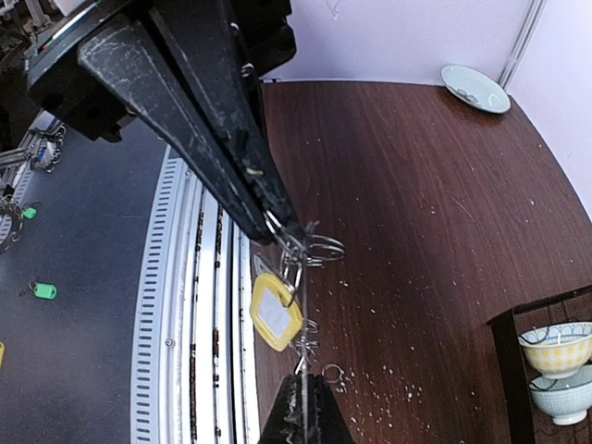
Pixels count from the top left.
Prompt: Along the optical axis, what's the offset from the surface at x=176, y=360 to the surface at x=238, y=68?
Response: -268 mm

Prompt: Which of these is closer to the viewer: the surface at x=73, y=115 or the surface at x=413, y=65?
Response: the surface at x=73, y=115

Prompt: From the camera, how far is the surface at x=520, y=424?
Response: 260 mm

